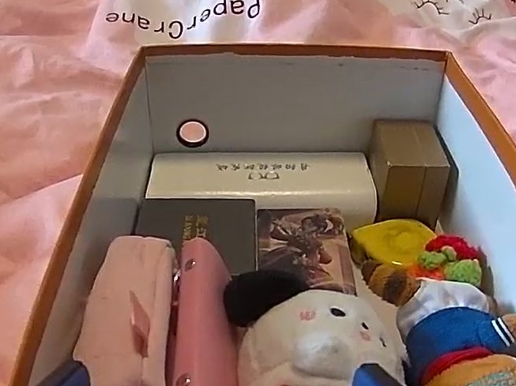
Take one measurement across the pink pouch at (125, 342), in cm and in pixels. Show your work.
Actual size ≈ 3.5 cm
Edges: (77, 341), (167, 344)
Size in the image = √((167 - 77)² + (344 - 341)²) = 90 px
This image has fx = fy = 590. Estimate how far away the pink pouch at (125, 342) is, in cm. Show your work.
Depth = focal length · actual size / size in the image = 590 · 3.5 / 90 = 22.9 cm
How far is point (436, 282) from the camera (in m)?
0.280
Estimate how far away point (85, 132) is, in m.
0.461
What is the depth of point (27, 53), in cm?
51.5
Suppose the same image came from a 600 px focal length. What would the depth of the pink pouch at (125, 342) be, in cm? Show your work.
Depth = focal length · actual size / size in the image = 600 · 3.5 / 90 = 23.3 cm
